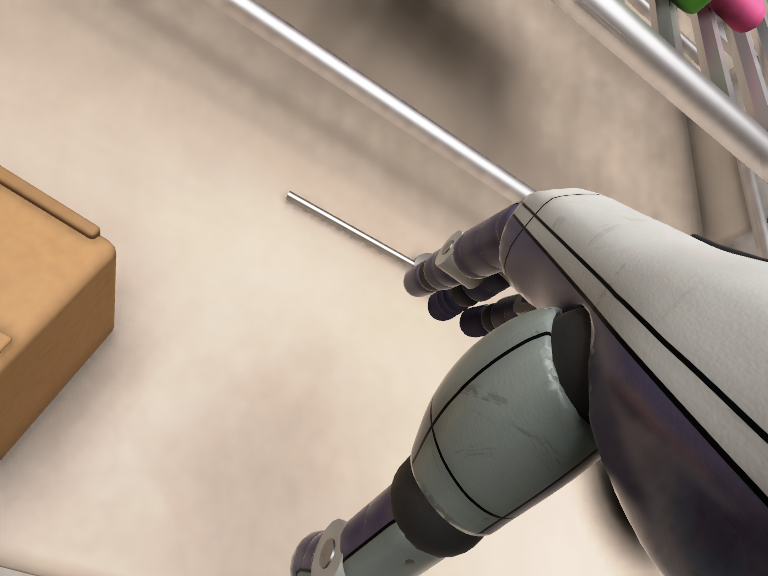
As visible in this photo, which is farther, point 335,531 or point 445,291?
point 445,291

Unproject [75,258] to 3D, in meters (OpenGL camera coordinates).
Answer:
(-0.129, 0.012, -0.195)

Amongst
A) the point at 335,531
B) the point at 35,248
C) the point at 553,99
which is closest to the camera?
the point at 335,531

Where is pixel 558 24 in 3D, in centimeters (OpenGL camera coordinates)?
(30.3, 45.8, -80.8)

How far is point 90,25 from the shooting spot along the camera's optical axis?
1.229 feet

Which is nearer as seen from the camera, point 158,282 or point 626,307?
point 626,307

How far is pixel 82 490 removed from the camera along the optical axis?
26.2cm

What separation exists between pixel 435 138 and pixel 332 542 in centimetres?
34.1

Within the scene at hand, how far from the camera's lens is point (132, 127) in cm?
35.9

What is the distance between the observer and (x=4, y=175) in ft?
0.624

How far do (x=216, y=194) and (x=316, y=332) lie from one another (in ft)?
0.446

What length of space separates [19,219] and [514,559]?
0.400 metres

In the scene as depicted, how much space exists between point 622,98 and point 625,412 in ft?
3.017

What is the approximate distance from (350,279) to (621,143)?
0.585 meters

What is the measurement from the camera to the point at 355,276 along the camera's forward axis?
0.405 metres

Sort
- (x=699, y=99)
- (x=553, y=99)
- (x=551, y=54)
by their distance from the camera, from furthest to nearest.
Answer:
(x=551, y=54) → (x=553, y=99) → (x=699, y=99)

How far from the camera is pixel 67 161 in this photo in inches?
12.83

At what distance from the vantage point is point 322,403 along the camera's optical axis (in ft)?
1.142

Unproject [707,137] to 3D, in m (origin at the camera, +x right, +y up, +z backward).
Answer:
(0.593, 0.276, -0.852)

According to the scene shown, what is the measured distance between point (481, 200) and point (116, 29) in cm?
37.9

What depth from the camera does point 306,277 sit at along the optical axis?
0.382m

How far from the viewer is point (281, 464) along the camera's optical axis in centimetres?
31.8
